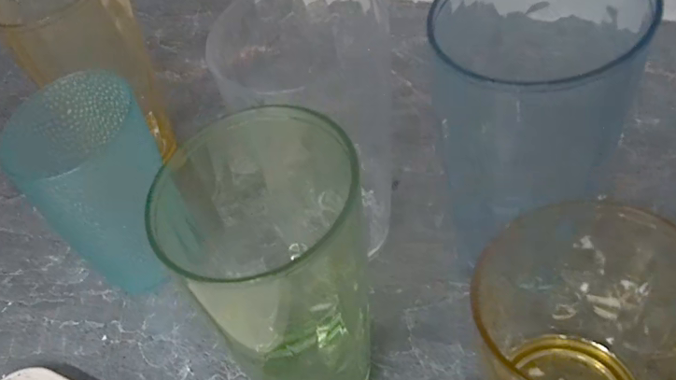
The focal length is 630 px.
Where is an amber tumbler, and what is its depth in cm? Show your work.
Position in the image: (77, 15)
Edge pixels: (33, 79), (142, 39)
Size in the image = √((142 − 33)² + (79 − 39)²) = 116 px
Actual size ≈ 7.1 cm
Depth = focal length × actual size ÷ size in the image = 630 × 7.1 ÷ 116 = 38.6 cm
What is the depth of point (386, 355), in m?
0.336
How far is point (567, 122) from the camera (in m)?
0.235
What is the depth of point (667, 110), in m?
0.372
